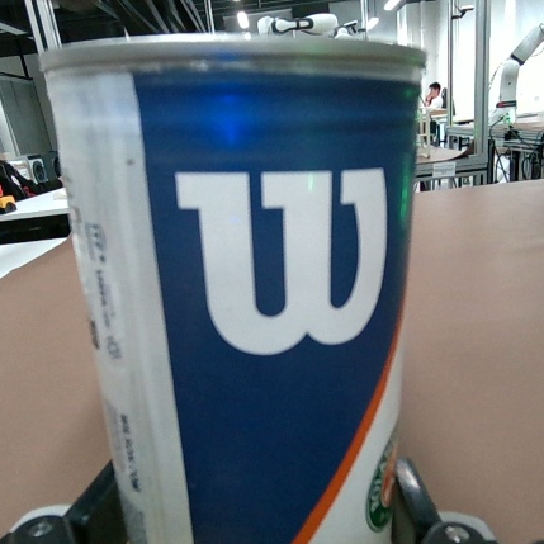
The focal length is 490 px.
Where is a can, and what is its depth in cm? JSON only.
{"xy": [237, 169], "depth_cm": 8.0}
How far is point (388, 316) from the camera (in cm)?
10.2
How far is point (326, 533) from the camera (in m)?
0.111
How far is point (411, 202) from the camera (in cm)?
10.0
